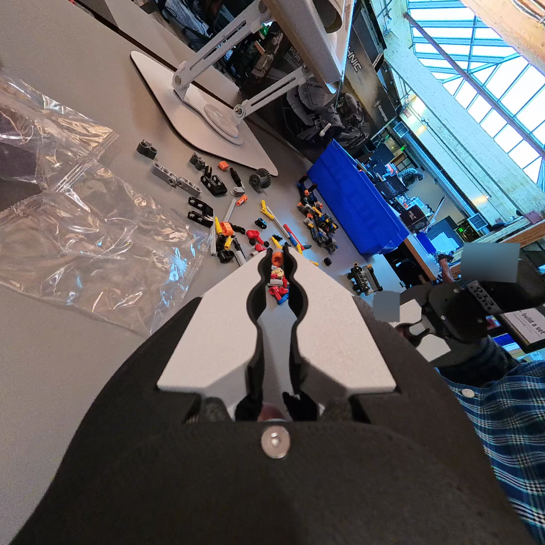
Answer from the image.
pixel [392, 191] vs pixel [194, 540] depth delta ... 385 cm.
